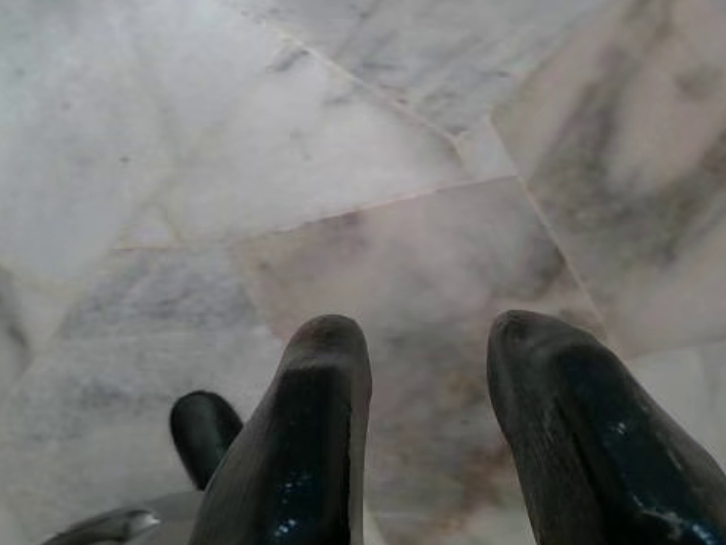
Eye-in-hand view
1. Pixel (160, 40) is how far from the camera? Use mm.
~707 mm
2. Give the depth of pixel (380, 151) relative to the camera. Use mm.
~699 mm
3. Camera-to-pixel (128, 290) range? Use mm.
~672 mm
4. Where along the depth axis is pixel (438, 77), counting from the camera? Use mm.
~709 mm
